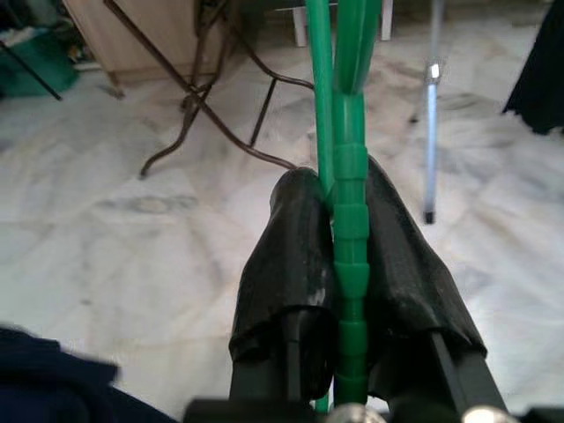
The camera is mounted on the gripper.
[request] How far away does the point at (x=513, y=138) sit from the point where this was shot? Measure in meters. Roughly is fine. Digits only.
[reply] 1.08
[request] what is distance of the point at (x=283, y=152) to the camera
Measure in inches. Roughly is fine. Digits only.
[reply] 47
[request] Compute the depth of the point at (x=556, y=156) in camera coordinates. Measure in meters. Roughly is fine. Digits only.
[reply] 1.00
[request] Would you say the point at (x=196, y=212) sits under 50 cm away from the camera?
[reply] No
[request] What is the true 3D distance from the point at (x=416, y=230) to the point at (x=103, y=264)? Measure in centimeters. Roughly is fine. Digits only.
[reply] 106
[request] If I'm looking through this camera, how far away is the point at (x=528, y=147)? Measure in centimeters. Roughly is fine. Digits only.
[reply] 104
